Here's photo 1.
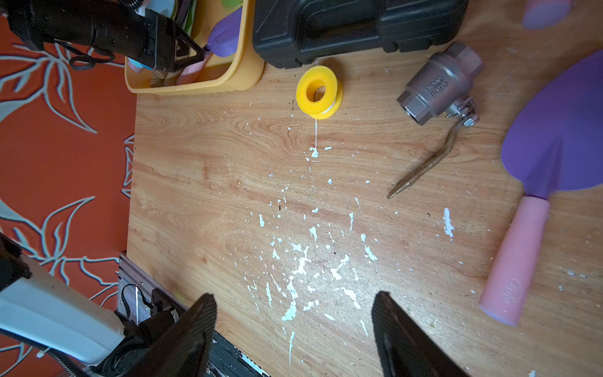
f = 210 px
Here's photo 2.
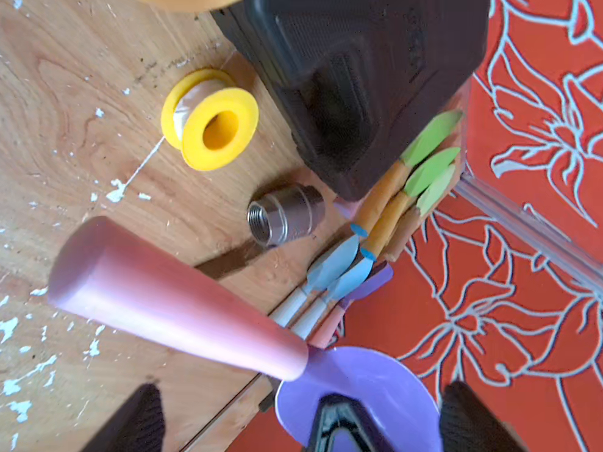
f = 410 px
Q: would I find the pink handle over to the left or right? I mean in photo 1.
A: right
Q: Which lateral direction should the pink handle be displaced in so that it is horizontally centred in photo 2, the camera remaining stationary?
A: right
